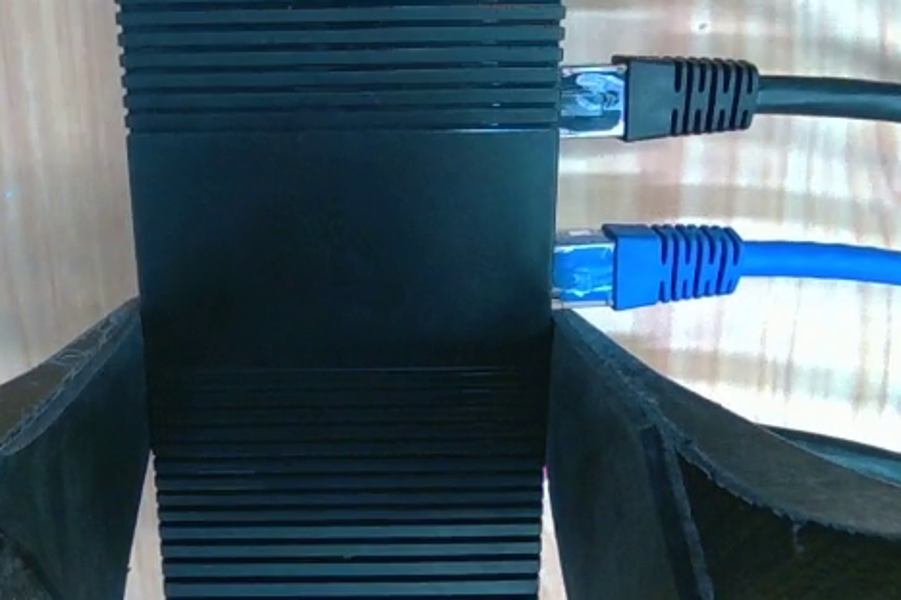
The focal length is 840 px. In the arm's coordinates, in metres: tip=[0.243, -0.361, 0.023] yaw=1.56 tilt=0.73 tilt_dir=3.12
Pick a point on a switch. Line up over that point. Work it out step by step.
Switch: at (336, 195)
Where the gripper would land: (350, 319)
Error right in the picture ≈ -0.002 m
Error up in the picture ≈ 0.024 m
Picture right, in the arm's axes = (cos(yaw), sin(yaw)) = (cos(1.56), sin(1.56)) = (0.011, 1.000)
Picture up, in the arm's axes = (-sin(yaw), cos(yaw)) = (-1.000, 0.011)
Move = error right * picture right + error up * picture up = -0.002 * (0.011, 1.000) + 0.024 * (-1.000, 0.011) = (-0.024, -0.002) m
Goal = tip + move = (0.243, -0.361) + (-0.024, -0.002) = (0.219, -0.363) m
Distance to move = sqrt((-0.024)^2 + (-0.002)^2) = 0.024 m
Lined up before moving (within 0.02 m)? 0.024 >= 0.02, so no
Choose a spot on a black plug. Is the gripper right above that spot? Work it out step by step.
Black plug: at (666, 99)
Where the gripper would land: (350, 319)
Error right in the picture ≈ 0.051 m
Error up in the picture ≈ 0.040 m
Picture right, in the arm's axes = (cos(yaw), sin(yaw)) = (cos(1.56), sin(1.56)) = (0.011, 1.000)
Picture up, in the arm's axes = (-sin(yaw), cos(yaw)) = (-1.000, 0.011)
Move = error right * picture right + error up * picture up = 0.051 * (0.011, 1.000) + 0.040 * (-1.000, 0.011) = (-0.039, 0.051) m
Goal = tip + move = (0.243, -0.361) + (-0.039, 0.051) = (0.204, -0.310) m
Distance to move = sqrt((-0.039)^2 + 0.051^2) = 0.064 m
Lined up (within 0.02 m)? 0.064 >= 0.02, so no
